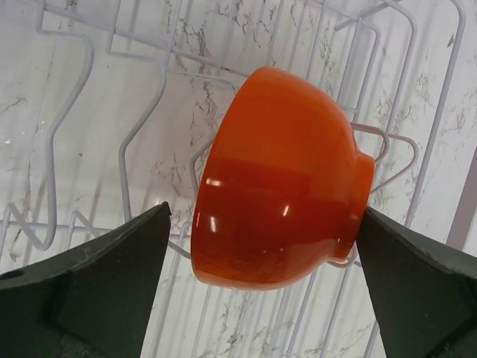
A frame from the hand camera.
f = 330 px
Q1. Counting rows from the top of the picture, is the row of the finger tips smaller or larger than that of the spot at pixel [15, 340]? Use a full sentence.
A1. The row number is smaller for the finger tips.

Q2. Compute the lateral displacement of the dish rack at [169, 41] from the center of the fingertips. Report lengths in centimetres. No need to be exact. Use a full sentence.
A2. Relative to the jaws, the side-to-side position of the dish rack is 6 centimeters left.

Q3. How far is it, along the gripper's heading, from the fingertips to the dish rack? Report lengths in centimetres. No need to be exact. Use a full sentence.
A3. Only counting the approach direction, the dish rack is forward of the fingertip plane by 11 centimeters.

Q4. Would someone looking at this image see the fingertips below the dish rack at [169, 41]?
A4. Yes.

